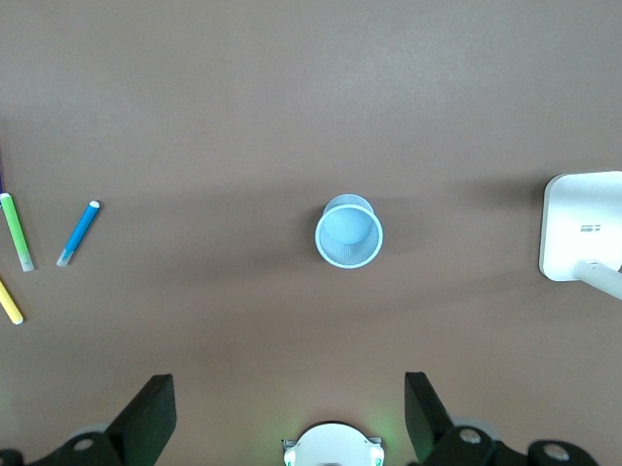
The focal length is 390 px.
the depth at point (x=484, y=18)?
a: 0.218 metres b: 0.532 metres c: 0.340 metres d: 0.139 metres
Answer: b
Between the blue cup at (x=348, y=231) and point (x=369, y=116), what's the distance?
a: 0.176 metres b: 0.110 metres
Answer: a
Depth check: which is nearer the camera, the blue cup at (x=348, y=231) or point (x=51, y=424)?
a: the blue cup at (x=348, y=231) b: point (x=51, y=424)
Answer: a
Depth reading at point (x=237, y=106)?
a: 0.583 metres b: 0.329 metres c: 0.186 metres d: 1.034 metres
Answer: a
